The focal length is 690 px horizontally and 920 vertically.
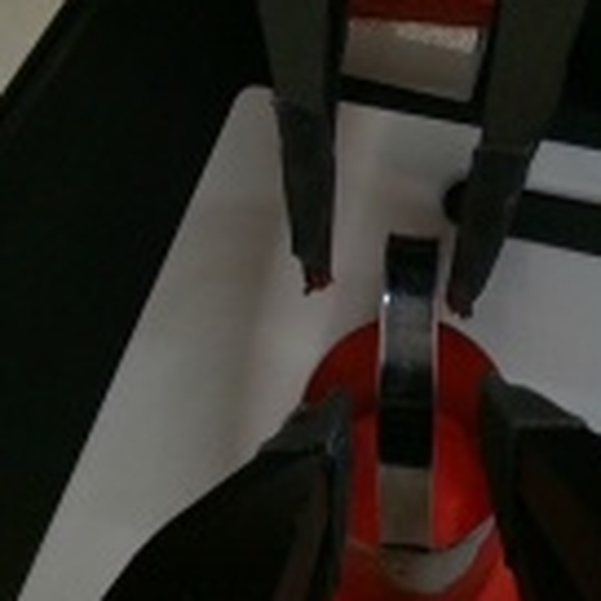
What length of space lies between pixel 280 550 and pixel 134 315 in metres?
0.187

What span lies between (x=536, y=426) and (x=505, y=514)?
1.9 cm

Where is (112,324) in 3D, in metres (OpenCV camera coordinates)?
(-0.068, 0.007, 0.262)

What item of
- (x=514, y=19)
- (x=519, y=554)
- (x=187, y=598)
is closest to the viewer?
(x=187, y=598)

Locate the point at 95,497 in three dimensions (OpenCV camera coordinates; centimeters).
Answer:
(-6.5, 4.7, 22.7)

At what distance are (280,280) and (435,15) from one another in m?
0.113

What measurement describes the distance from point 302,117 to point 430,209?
0.367 ft

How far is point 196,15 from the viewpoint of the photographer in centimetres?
35.5

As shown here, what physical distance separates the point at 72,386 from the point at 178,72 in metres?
0.134

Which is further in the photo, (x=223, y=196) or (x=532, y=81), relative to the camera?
(x=223, y=196)

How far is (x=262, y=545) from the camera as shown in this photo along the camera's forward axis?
0.086 meters

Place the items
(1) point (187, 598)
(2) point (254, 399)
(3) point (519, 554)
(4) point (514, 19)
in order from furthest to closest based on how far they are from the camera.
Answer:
(2) point (254, 399), (4) point (514, 19), (3) point (519, 554), (1) point (187, 598)

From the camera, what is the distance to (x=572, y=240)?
0.260 meters

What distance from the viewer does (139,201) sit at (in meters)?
0.293

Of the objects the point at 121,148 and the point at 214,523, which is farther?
the point at 121,148

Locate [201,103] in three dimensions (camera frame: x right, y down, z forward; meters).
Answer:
(-0.044, -0.066, 0.321)

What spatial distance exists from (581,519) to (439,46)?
23.4 cm

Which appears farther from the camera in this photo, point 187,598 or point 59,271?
point 59,271

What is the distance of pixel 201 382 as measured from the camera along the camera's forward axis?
245 millimetres

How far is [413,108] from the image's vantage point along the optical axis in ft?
1.013

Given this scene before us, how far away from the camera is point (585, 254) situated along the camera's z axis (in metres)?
0.256

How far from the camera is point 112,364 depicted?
0.252m

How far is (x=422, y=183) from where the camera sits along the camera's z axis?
283 millimetres
